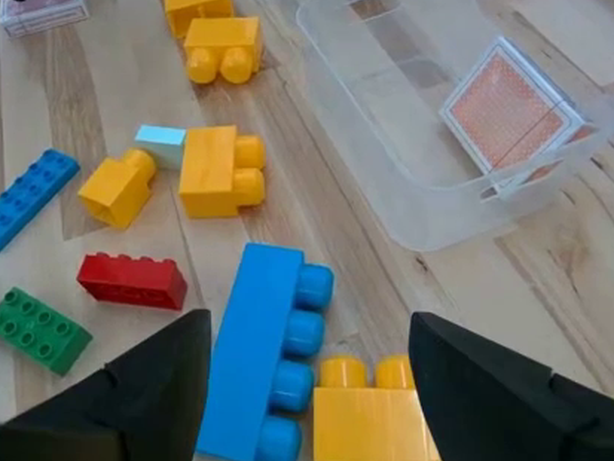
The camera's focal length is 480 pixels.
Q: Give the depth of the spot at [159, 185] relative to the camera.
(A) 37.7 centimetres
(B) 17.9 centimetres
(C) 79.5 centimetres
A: A
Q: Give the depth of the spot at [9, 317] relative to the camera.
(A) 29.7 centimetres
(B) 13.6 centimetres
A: A
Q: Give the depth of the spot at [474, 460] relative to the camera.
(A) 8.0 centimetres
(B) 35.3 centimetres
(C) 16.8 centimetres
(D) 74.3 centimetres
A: A
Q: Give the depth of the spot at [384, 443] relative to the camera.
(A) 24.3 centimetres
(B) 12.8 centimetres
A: A
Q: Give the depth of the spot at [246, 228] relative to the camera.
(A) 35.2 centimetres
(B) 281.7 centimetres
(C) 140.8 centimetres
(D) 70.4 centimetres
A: A
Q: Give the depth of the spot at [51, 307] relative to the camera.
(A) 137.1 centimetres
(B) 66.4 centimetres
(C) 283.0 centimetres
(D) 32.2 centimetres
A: D
